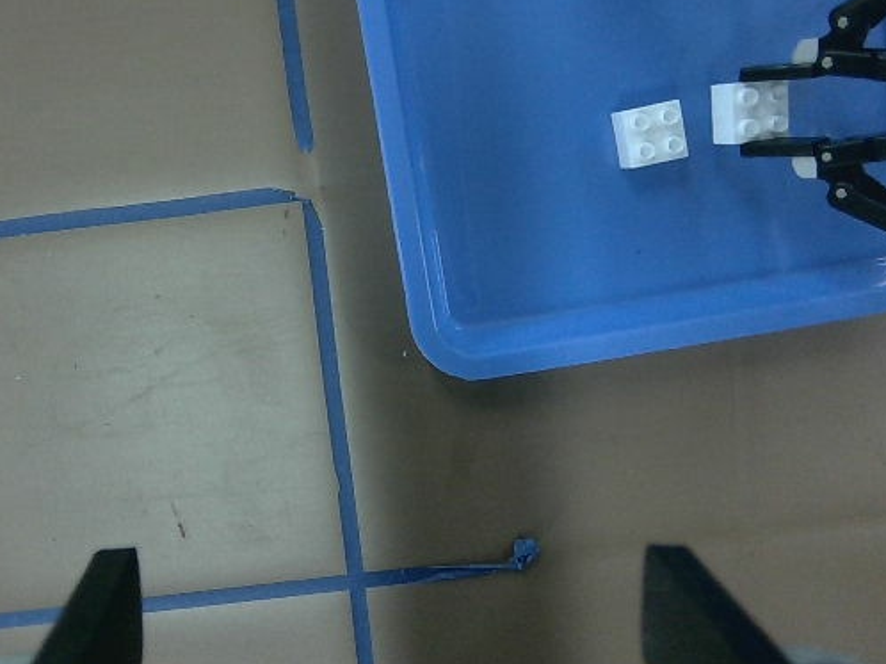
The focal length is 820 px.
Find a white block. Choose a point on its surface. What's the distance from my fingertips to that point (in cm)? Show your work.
Where the fingertips would meet: at (395, 555), depth ≈ 16.0 cm
White block: at (749, 111), depth ≈ 43.2 cm
Forward = object depth − fingertip depth = 43.2 − 16.0 = 27.2 cm
Right of the fingertips ≈ 20.6 cm
Down from the fingertips ≈ -13.4 cm
Straight-line distance = √(forward² + right² + down²) = √(27.2² + 20.6² + (-13.4)²) = 36.7 cm
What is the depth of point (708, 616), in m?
0.12
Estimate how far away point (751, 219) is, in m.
0.48
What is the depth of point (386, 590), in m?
0.50
